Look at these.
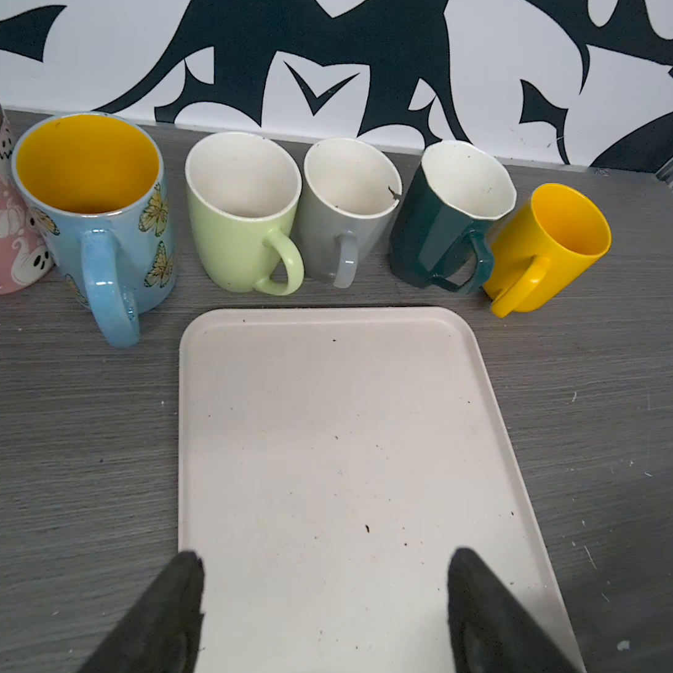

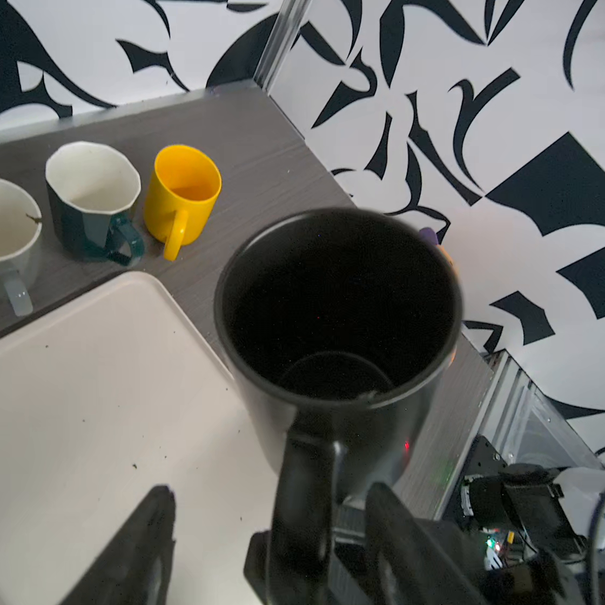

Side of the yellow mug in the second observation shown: left.
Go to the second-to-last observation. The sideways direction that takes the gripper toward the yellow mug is right.
